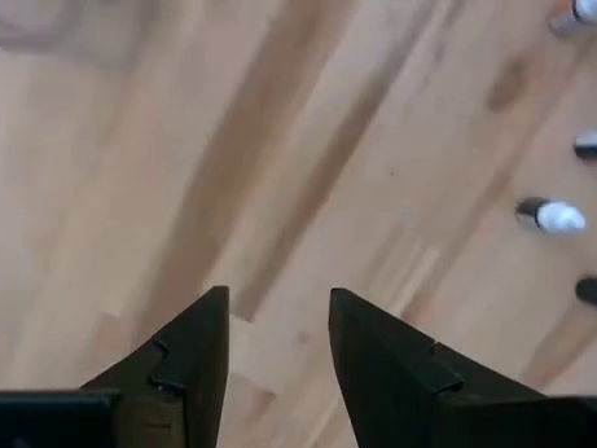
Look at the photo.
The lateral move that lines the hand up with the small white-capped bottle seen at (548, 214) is 16.6 centimetres to the right.
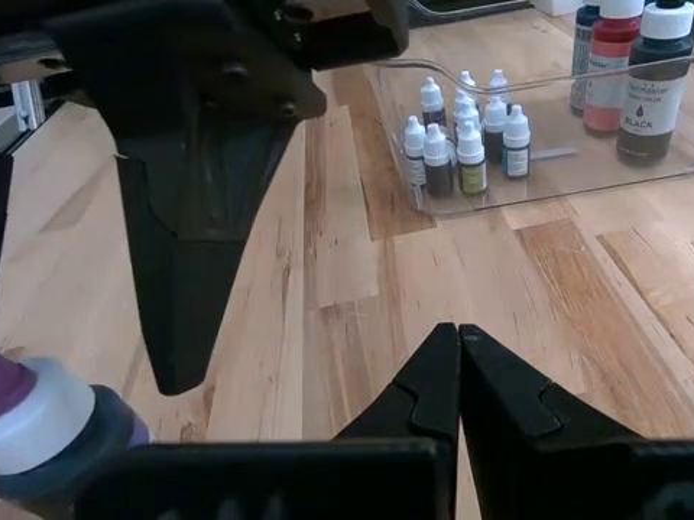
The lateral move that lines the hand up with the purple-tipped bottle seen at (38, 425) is 10.6 centimetres to the left.
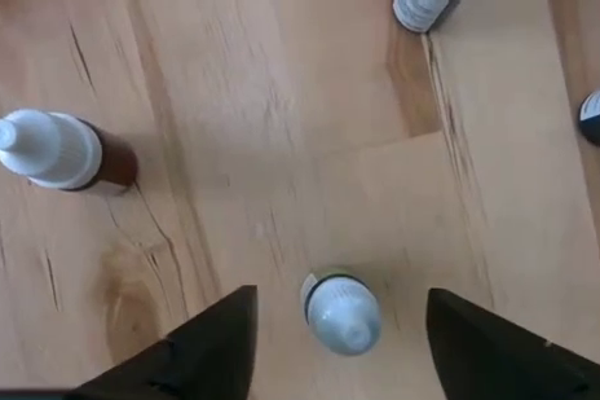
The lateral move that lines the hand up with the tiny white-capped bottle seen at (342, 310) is 0.3 centimetres to the left.
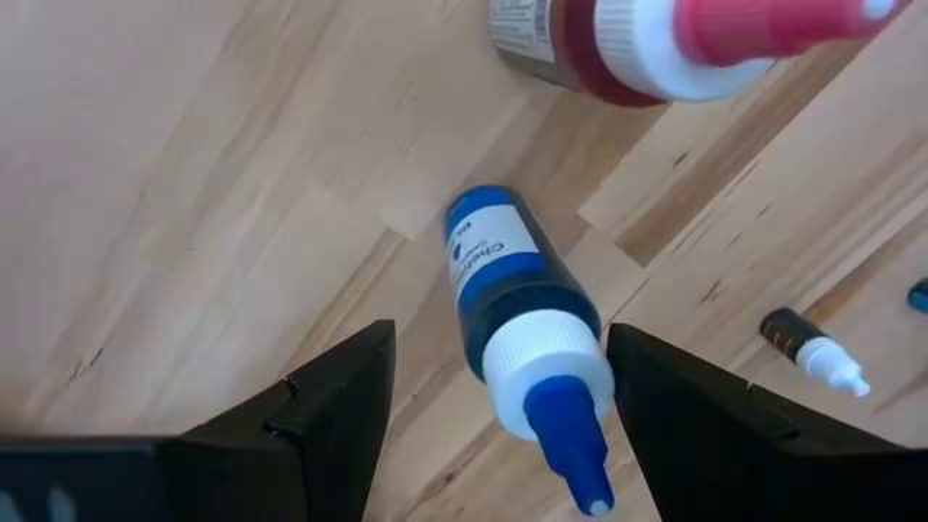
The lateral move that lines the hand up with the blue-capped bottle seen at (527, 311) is 0.3 centimetres to the right.
